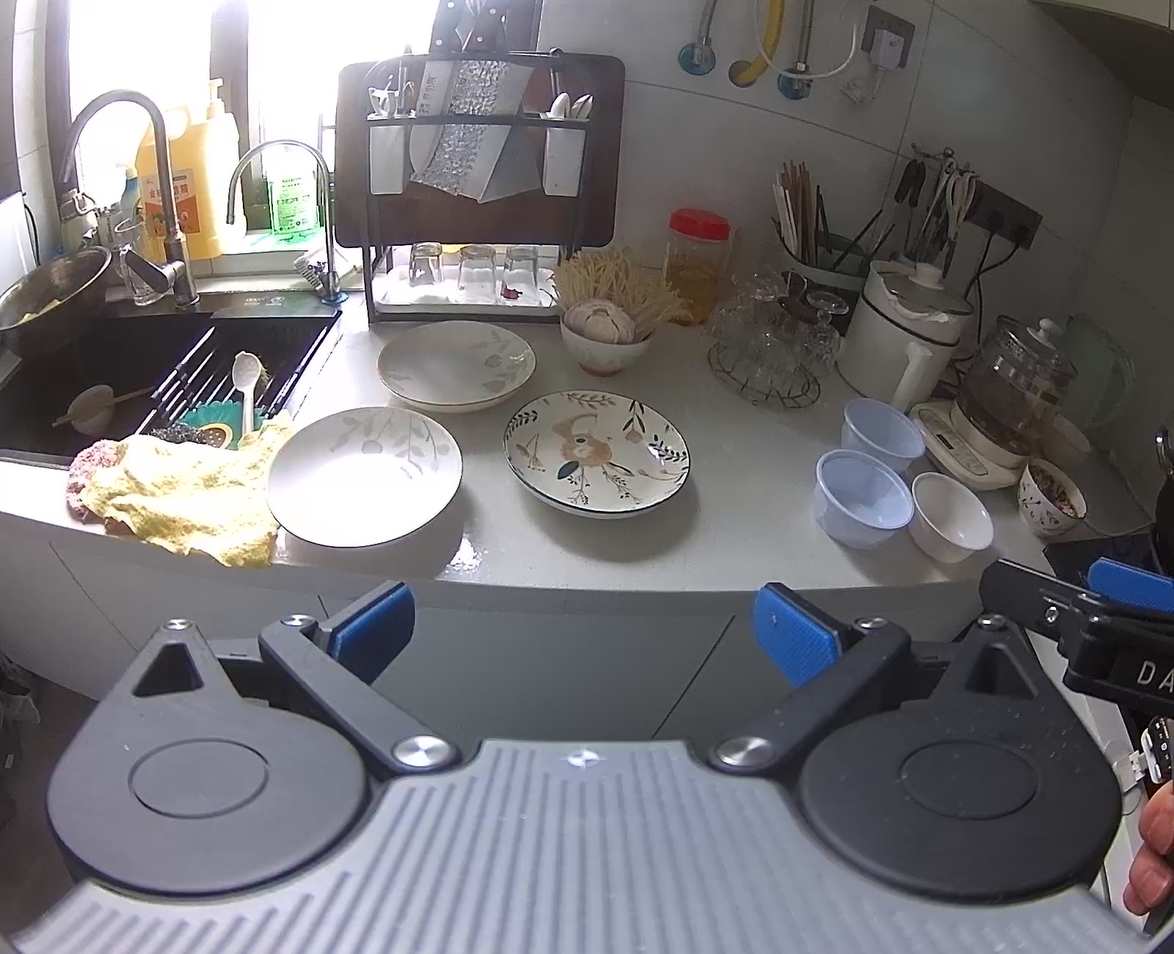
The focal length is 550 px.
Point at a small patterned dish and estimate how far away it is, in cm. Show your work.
Location: (596, 455)
Edges: (505, 454), (689, 454)
Size in pixels = 689 - 505 = 184 px
Real size ≈ 18.4 cm
Distance = focal length × real size / size in pixels = 550 × 18.4 / 184 = 55.0 cm
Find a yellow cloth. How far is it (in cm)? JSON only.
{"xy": [185, 498], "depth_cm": 43.7}
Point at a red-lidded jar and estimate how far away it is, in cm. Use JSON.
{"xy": [698, 236], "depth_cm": 75.9}
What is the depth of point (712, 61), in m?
0.64
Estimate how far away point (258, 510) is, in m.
0.45
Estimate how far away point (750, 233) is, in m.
0.79
